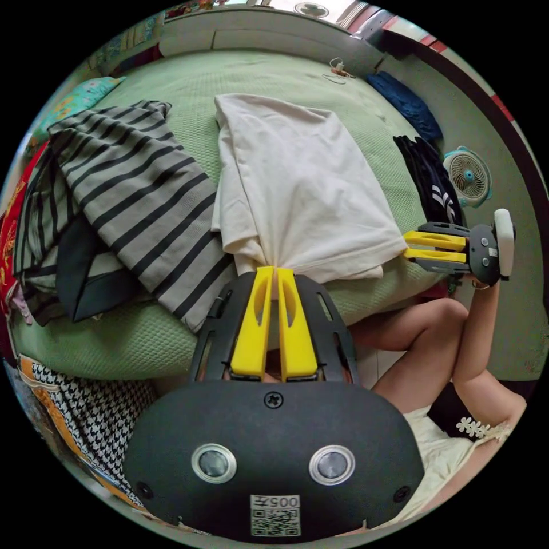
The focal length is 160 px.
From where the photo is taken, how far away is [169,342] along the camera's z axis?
0.17 meters

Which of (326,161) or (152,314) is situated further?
(326,161)

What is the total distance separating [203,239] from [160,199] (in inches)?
3.03

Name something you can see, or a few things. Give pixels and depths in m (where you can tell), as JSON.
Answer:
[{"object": "white t-shirt", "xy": [297, 183], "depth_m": 0.191}, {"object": "blue garment", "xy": [406, 103]}, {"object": "striped grey garment", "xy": [131, 189]}]

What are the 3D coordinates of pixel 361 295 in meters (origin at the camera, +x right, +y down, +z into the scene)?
(0.133, 0.026, 0.231)

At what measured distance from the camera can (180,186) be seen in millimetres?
157

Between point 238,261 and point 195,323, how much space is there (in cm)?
8.8

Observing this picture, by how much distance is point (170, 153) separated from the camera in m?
0.14

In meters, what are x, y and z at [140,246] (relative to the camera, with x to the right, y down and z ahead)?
(-0.148, -0.034, 0.135)

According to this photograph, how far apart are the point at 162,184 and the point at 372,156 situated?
0.41m

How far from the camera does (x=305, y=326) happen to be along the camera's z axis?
0.08 m

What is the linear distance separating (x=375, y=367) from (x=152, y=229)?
1.18 metres

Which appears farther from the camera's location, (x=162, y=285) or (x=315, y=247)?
(x=315, y=247)

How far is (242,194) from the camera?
17.8 centimetres

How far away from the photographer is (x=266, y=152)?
7.66 inches

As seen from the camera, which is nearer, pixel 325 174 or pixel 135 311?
pixel 135 311

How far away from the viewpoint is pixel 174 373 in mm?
184

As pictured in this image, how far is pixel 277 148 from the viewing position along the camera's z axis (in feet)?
0.65
